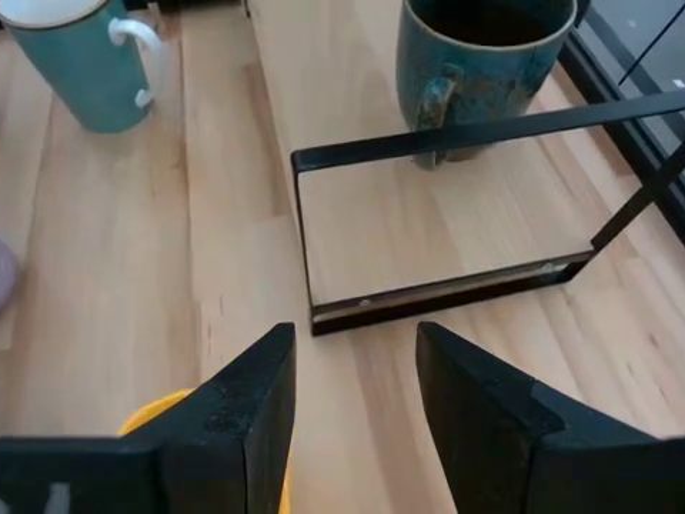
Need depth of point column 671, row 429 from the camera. approx. 31cm
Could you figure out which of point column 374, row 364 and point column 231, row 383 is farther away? point column 374, row 364
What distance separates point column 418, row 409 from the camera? approx. 31cm
